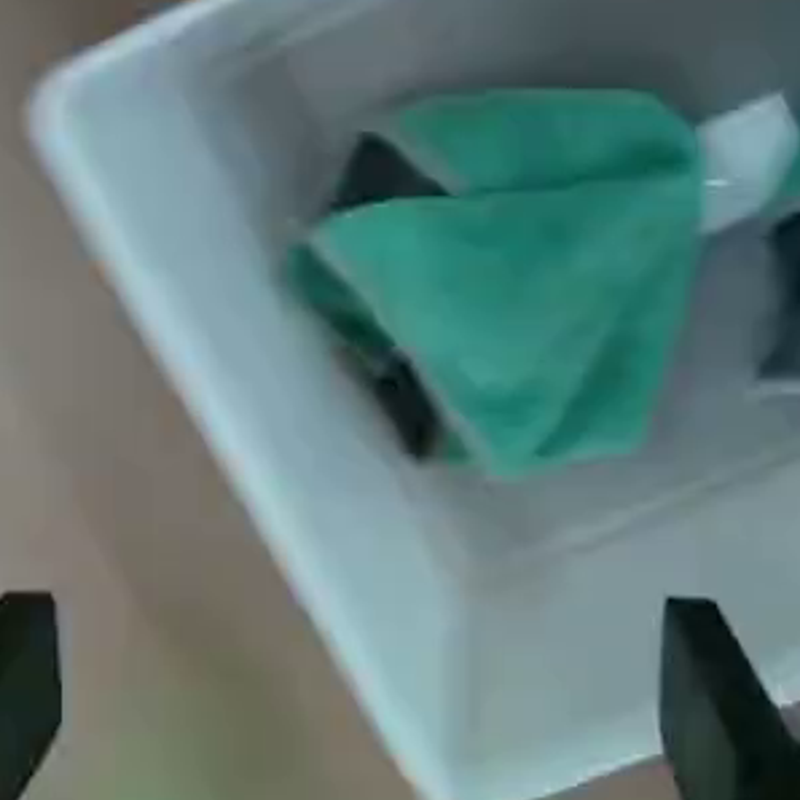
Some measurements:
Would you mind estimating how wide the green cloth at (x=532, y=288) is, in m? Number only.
0.131
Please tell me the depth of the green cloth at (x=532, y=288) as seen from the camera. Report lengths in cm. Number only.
32.3
